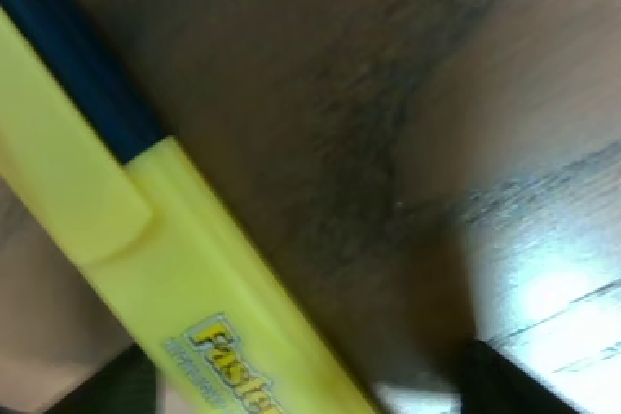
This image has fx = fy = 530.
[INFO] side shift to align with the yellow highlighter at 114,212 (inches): left by 1.1
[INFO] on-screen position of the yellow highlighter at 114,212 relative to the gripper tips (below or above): above
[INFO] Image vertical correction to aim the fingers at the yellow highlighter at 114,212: up
